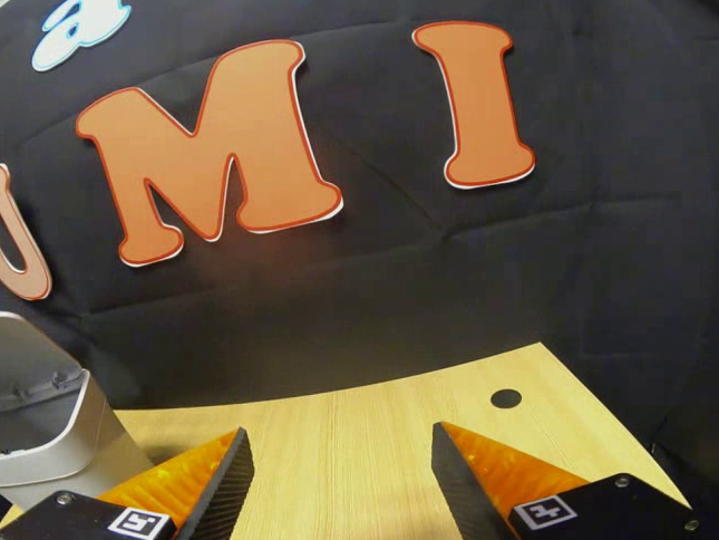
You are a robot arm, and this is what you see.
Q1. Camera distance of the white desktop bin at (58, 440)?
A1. 21.9 centimeters

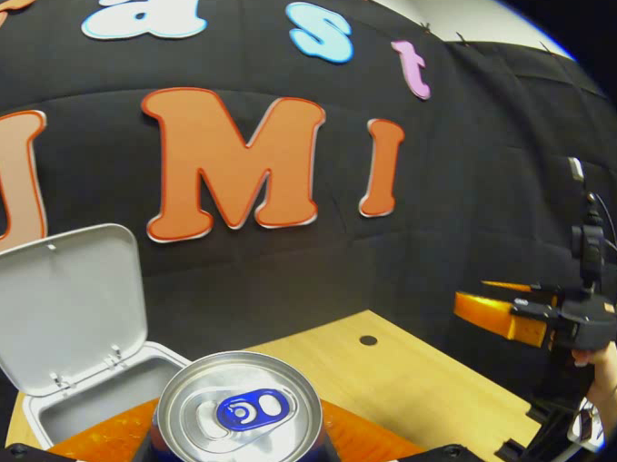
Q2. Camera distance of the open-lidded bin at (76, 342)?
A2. 24.8 centimeters

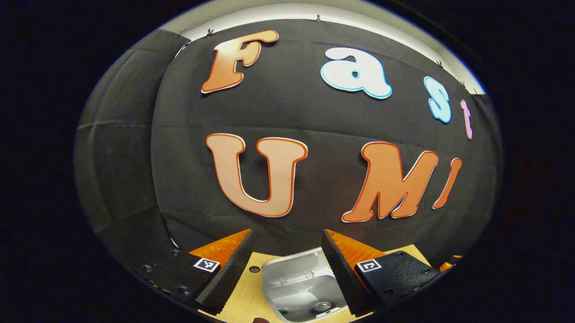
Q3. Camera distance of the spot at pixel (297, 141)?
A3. 39.8 centimeters

